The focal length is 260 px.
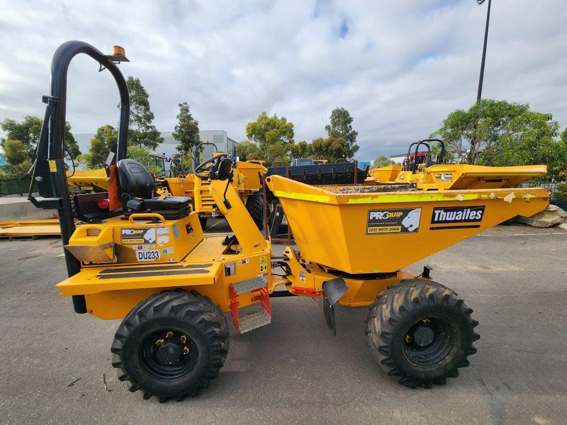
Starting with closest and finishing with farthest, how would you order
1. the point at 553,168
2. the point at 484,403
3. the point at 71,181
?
the point at 484,403
the point at 71,181
the point at 553,168

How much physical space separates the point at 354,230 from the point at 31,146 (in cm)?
3574

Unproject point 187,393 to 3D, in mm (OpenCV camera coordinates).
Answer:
(-793, 1498, 2121)

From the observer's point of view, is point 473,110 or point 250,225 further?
point 473,110

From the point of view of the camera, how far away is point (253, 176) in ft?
27.9

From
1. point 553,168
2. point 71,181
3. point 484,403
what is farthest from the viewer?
point 553,168

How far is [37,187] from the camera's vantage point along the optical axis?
2061mm

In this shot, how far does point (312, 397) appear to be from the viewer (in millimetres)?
2123

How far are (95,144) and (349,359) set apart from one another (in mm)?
27114

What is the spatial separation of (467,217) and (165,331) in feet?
8.95

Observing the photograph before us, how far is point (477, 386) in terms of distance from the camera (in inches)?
86.8

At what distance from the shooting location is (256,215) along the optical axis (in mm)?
7973

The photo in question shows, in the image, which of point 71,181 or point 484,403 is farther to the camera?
point 71,181

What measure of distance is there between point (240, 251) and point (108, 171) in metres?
1.50

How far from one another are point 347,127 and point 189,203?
37.6m

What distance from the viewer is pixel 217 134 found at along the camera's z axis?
55.7 m

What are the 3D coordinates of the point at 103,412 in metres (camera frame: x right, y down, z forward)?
(-1.42, 1.58, 2.03)

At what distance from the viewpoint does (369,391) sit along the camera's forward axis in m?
2.18

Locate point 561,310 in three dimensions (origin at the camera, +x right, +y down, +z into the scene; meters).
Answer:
(3.68, 1.30, 3.39)

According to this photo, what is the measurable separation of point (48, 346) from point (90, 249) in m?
1.74

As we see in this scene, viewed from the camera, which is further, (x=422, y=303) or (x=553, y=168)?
(x=553, y=168)

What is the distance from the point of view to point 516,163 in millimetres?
8812

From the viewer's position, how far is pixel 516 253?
18.6 ft
